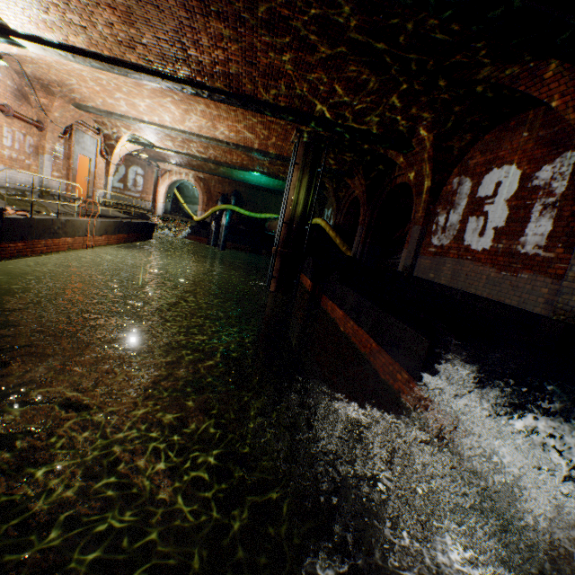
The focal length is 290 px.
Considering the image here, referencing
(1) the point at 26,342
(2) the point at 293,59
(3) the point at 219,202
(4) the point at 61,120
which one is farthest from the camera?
(3) the point at 219,202

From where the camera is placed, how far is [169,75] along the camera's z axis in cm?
734

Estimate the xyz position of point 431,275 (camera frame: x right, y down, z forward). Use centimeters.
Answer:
(420, -35, 837)

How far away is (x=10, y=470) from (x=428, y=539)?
850 cm

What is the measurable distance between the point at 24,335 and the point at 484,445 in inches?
497

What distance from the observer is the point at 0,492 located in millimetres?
5926

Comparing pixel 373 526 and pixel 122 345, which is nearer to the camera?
pixel 373 526

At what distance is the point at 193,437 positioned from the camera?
866cm

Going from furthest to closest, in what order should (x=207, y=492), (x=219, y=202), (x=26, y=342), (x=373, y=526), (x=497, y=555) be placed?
1. (x=219, y=202)
2. (x=26, y=342)
3. (x=207, y=492)
4. (x=373, y=526)
5. (x=497, y=555)

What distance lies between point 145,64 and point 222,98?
190 cm

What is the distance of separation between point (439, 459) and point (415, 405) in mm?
1016

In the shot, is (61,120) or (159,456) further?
(61,120)

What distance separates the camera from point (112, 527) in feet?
19.3

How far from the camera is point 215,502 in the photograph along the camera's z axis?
6676 millimetres

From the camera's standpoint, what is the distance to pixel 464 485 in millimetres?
3500

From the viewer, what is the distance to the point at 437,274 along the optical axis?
320 inches

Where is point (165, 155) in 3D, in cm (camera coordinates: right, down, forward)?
(-858, -928, 2027)

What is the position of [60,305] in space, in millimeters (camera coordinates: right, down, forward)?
(-8809, 680, 11164)

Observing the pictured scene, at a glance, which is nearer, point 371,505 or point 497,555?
point 497,555

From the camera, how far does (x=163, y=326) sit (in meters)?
15.9

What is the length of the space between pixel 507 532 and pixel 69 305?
14328 millimetres

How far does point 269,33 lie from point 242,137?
21.7 ft

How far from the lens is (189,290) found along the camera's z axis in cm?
2384
